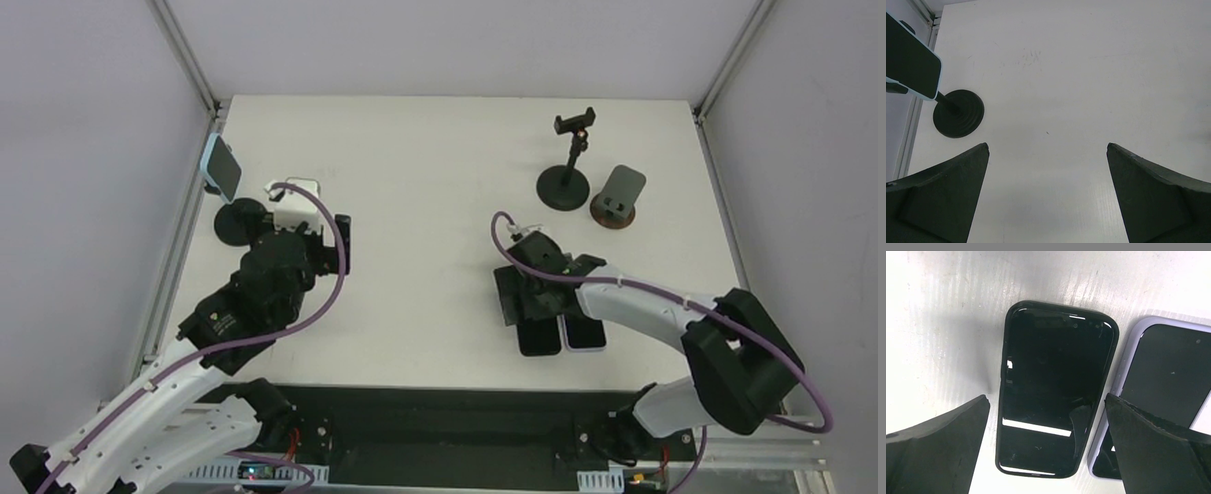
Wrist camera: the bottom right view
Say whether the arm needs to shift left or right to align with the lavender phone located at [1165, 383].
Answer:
Right, no doubt.
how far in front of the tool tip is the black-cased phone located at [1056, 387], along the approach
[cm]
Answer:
Estimated 0.7 cm.
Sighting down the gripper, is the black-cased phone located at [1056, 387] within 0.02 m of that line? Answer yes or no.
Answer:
Yes
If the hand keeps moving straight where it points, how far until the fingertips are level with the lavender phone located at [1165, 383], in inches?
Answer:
Approximately 0.3 in.
